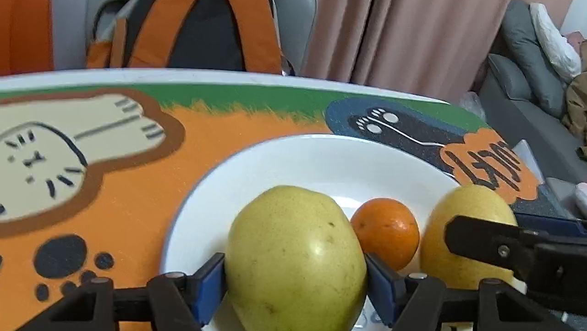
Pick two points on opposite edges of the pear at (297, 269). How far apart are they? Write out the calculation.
Actual span: about 5.6 cm
Edges: (225, 268), (366, 270)
Span in pixels = sqrt((366 - 225)^2 + (270 - 268)^2) = 141 px
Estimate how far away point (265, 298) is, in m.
0.117
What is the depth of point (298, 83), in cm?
37.0
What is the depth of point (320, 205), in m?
0.134
